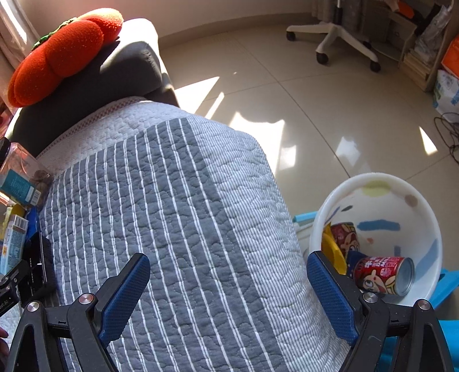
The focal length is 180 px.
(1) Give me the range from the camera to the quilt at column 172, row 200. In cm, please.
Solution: Roughly 25 cm from the viewpoint.
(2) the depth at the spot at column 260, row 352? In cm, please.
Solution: It's roughly 16 cm from the lens.
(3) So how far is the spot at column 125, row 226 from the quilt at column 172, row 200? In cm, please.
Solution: roughly 8 cm
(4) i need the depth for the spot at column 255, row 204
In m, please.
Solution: Around 0.23 m.
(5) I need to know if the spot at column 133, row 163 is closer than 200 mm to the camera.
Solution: no
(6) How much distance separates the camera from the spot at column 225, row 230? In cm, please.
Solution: It's 23 cm away.
